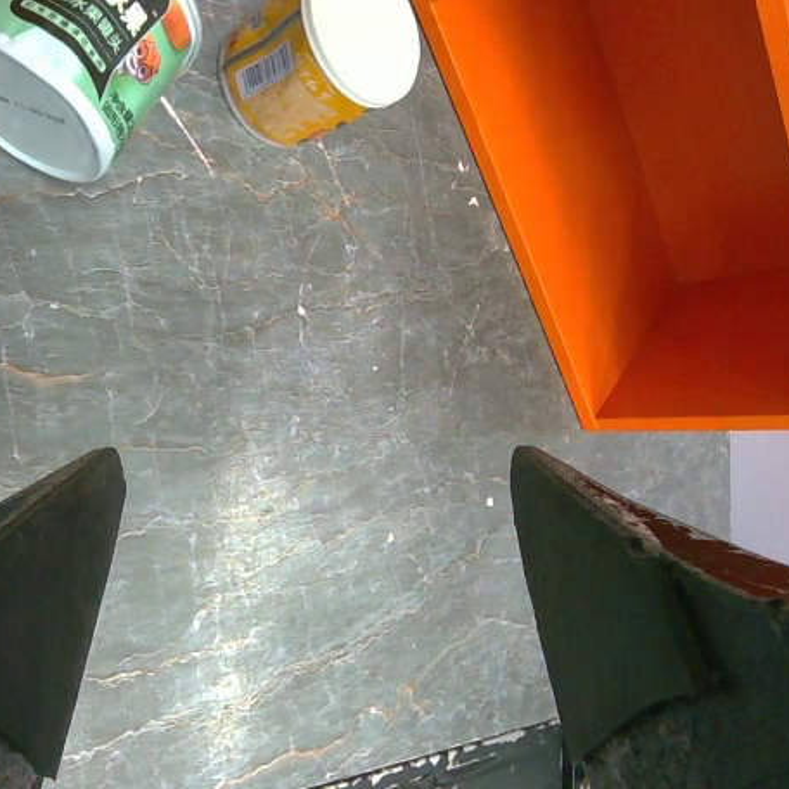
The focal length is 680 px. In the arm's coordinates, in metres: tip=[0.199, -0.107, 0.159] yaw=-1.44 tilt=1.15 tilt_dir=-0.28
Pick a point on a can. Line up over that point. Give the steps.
Can: pixel (331, 52)
Going straight down, the gripper lands at: (58, 457)
Gap right in the image: about 0.080 m
Gap up in the image: about 0.166 m
Image right, in the arm's axes = (cos(yaw), sin(yaw)) = (cos(-1.44), sin(-1.44)) = (0.130, -0.991)
Image up, in the arm's axes = (-sin(yaw), cos(yaw)) = (0.991, 0.130)
Move = gap right * image right + gap up * image up = 0.080 * (0.130, -0.991) + 0.166 * (0.991, 0.130) = (0.175, -0.058) m
New position = tip + move = (0.199, -0.107) + (0.175, -0.058) = (0.374, -0.165) m
Distance to move = sqrt(0.175^2 + (-0.058)^2) = 0.184 m
Lined up before the move (within 0.02 m)? 0.184 >= 0.02, so no
